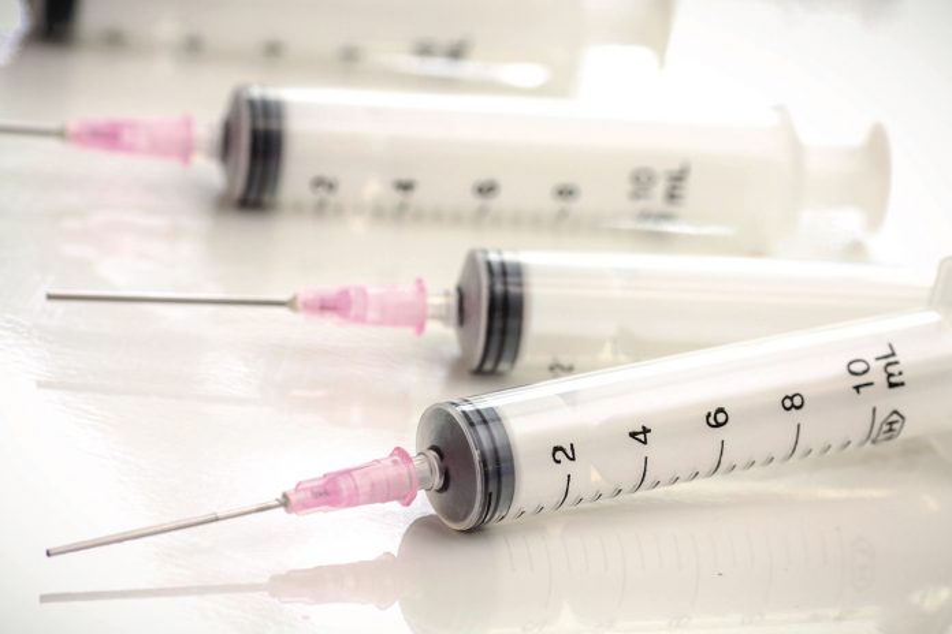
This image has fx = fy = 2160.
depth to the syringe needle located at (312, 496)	24.6 cm.
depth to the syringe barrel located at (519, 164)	33.8 cm.
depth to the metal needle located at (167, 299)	29.2 cm.
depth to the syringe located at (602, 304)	28.8 cm.
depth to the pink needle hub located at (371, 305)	28.8 cm.
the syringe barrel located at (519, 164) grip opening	1.8 cm.
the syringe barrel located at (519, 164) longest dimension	10.4 cm.
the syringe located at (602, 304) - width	1.5 cm.
